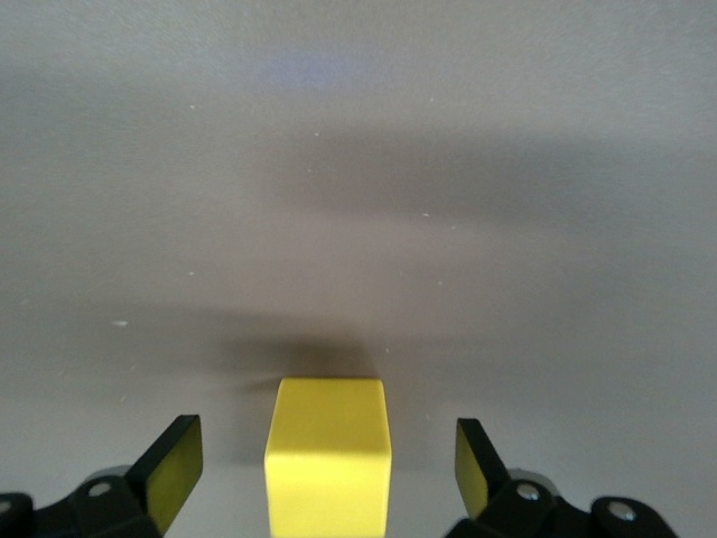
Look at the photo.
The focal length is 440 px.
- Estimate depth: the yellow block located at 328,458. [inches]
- 6.6 in
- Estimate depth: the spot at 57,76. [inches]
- 6.0 in
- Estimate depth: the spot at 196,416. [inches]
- 5.9 in
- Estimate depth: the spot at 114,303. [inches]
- 7.5 in
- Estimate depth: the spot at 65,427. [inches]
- 8.5 in
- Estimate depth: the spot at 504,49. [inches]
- 6.1 in
